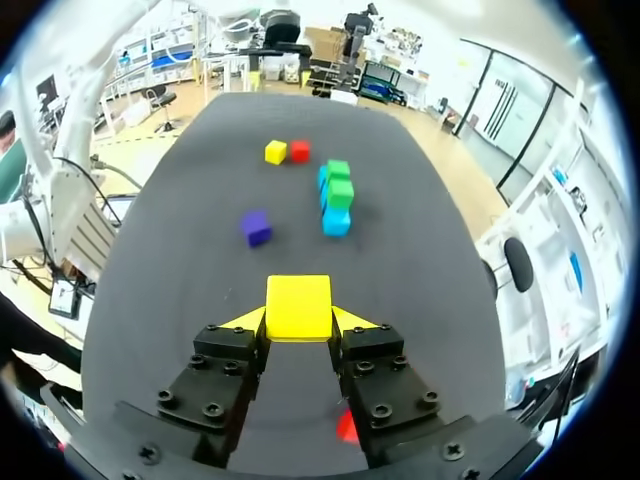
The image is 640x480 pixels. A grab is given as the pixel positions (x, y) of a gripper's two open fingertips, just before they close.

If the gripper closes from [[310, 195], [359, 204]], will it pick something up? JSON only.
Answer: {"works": true}

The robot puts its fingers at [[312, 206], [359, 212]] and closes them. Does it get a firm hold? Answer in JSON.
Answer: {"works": true}

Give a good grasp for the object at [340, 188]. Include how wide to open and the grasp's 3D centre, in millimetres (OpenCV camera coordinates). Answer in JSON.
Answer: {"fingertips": [[319, 207], [354, 210]], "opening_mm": 51, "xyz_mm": [44, -34, 295]}

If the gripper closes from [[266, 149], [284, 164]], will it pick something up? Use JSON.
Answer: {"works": true}

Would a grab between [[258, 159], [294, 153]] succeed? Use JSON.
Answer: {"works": false, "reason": "blocked"}

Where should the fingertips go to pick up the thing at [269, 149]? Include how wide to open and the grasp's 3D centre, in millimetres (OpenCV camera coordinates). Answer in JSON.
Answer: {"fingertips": [[264, 151], [286, 162]], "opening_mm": 54, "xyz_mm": [-59, -145, 381]}

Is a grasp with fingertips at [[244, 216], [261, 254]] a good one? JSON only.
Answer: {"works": true}

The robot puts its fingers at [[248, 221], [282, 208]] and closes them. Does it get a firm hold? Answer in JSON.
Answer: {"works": false, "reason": "finger_hits_object"}

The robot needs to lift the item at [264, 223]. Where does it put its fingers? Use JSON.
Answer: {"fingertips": [[236, 239], [273, 227]]}

